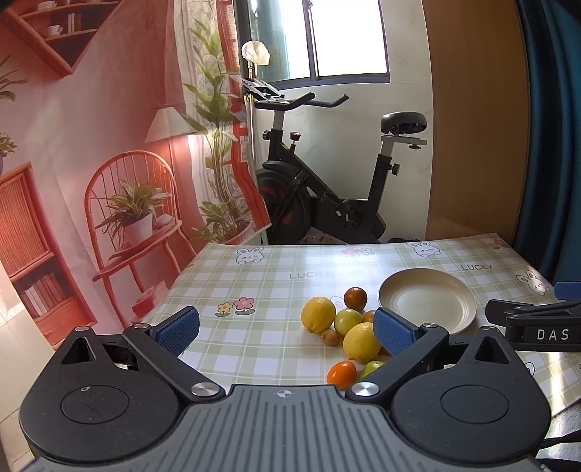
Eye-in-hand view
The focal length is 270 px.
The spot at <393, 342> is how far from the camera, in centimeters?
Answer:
~11.5 centimeters
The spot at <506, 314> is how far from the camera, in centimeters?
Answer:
~14.1 centimeters
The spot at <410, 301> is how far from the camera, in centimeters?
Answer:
~47.2 centimeters
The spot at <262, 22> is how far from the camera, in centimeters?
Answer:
~141.3 centimeters
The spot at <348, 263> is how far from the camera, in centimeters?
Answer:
~62.4 centimeters
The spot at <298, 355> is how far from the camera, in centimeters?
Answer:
~40.1 centimeters
